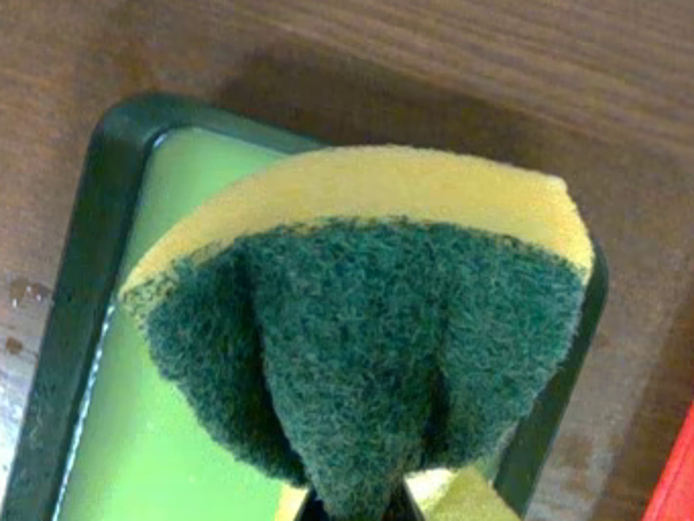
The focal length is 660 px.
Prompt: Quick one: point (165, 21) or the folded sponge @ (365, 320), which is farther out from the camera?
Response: Point (165, 21).

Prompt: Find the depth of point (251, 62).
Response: About 27.3 cm.

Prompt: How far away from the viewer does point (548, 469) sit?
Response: About 26.7 cm.

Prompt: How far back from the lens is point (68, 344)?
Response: About 25.9 cm.

